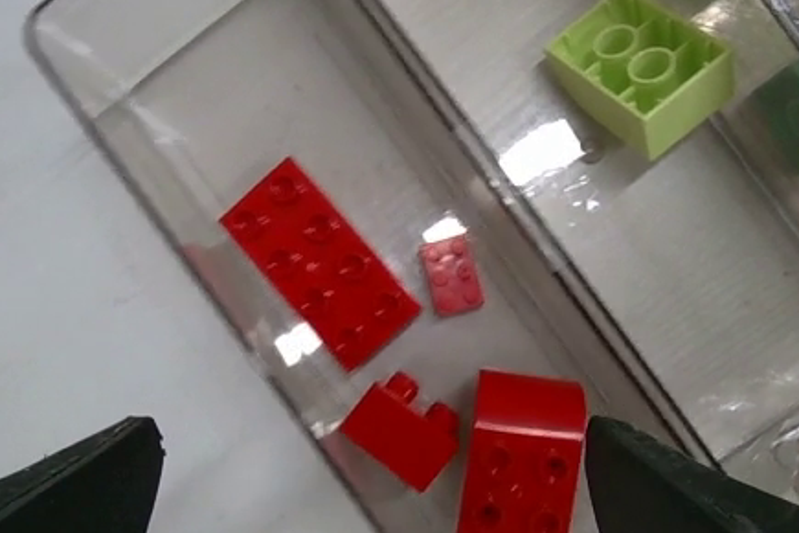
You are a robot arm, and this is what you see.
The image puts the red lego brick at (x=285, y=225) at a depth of 0.223 metres.
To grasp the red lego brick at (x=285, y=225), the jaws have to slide left.
